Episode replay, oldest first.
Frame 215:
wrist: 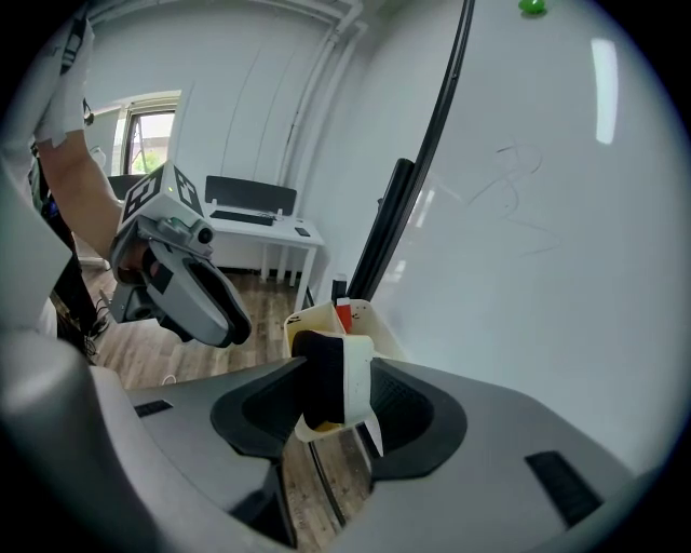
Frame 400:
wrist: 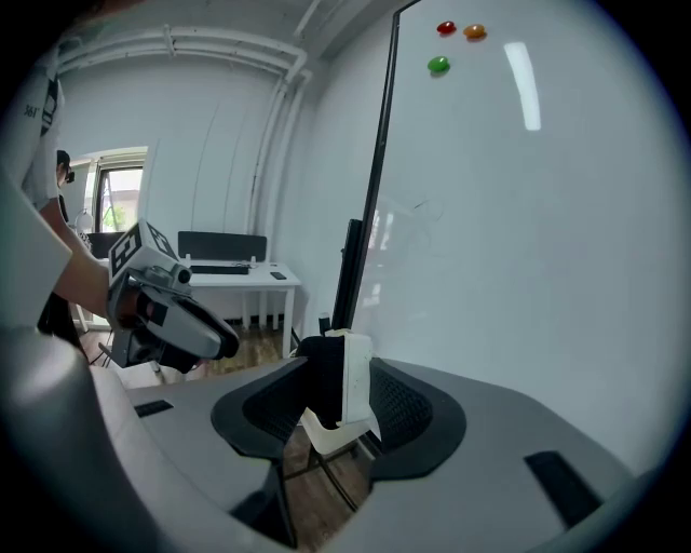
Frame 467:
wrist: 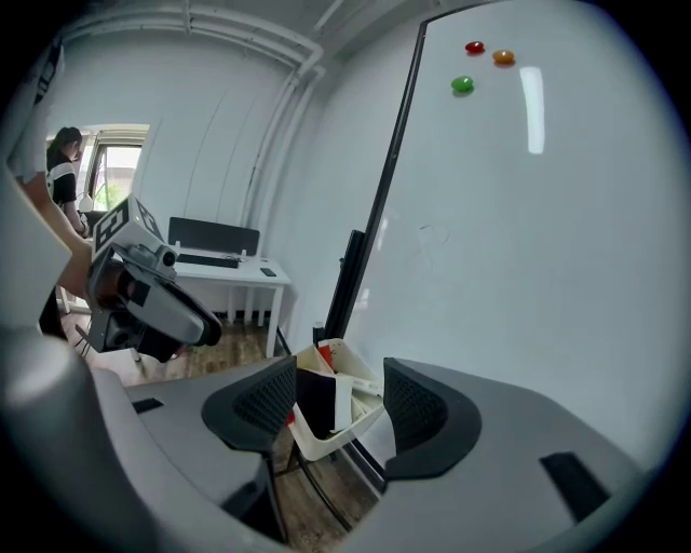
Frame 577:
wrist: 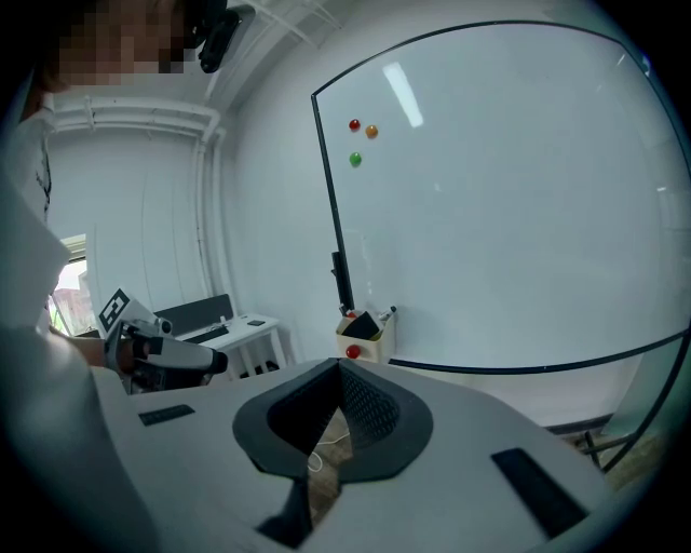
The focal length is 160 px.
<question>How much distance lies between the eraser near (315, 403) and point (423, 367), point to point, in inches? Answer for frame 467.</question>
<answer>5.1</answer>
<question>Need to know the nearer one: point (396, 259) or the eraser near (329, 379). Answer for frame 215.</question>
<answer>eraser near (329, 379)</answer>
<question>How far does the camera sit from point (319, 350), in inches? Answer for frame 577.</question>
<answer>45.7</answer>
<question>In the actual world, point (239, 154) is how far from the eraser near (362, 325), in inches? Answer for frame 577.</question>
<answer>88.5</answer>
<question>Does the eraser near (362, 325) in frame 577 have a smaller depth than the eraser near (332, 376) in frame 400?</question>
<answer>no</answer>
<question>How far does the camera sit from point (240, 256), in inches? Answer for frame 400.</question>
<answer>53.0</answer>
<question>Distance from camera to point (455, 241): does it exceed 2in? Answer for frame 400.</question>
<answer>yes</answer>
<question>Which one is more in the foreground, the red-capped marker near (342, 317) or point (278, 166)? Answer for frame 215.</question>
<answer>red-capped marker near (342, 317)</answer>
